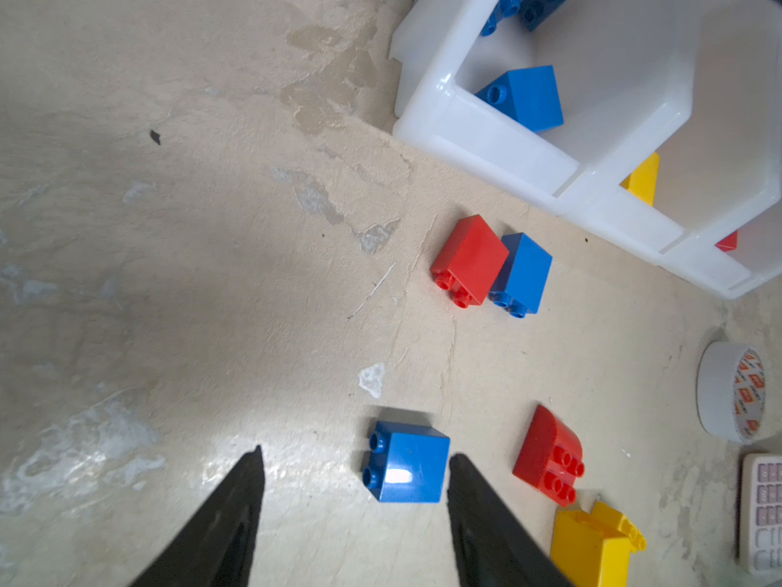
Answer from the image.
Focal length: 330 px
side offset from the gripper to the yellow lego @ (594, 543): 0.15 m right.
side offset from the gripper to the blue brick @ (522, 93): 0.09 m right.
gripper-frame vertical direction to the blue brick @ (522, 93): Up.
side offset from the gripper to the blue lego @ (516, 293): 0.10 m right.
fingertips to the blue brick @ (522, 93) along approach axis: 0.14 m.
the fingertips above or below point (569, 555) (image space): Above.
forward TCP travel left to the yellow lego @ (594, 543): 0.06 m.
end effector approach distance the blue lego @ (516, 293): 0.12 m.
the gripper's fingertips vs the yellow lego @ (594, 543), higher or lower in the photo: Higher.
